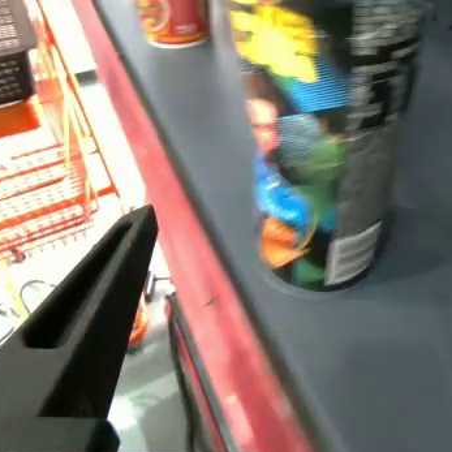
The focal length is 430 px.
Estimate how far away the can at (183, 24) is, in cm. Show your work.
Real span ≈ 6.2 cm
Edges: (142, 24), (207, 24)
Span in pixels = 207 − 142 = 65 px
Distance = focal length × real span ÷ span in pixels = 430 × 6.2 ÷ 65 = 41.0 cm
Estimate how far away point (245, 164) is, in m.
0.303
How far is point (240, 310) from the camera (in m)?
0.230
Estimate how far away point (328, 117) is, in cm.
15.1
